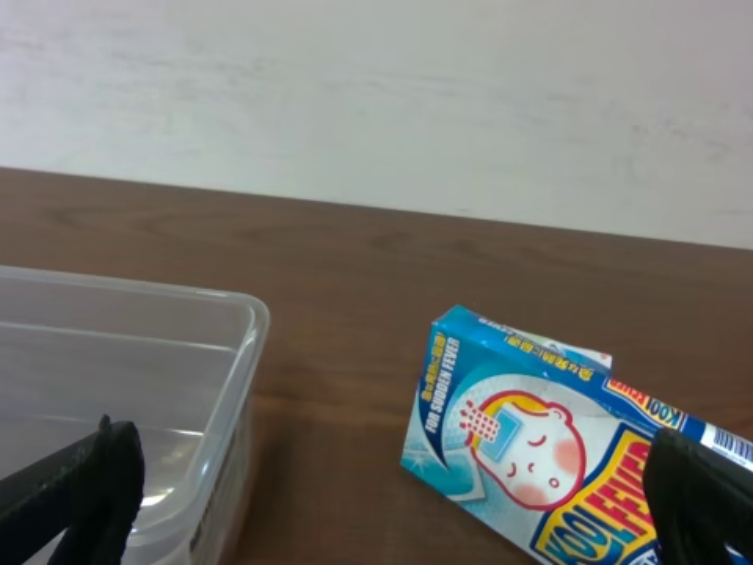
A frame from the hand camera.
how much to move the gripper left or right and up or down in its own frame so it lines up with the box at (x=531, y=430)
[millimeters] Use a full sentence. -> Aligning the claw with the box at (x=531, y=430) in the end effector's frame takes 63 millimeters to the right and 89 millimeters down.
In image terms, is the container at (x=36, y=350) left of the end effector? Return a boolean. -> True
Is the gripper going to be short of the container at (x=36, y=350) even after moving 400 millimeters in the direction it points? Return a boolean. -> False
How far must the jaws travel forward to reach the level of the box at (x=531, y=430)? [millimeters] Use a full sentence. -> The approach depth from the fingertips to the box at (x=531, y=430) is about 113 millimeters.
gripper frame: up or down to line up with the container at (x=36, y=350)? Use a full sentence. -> To aim directly at the container at (x=36, y=350), the end effector must shift, in its own frame, down.
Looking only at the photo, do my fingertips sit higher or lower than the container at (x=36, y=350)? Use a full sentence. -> In the photo, the fingertips appear lower than the container at (x=36, y=350).
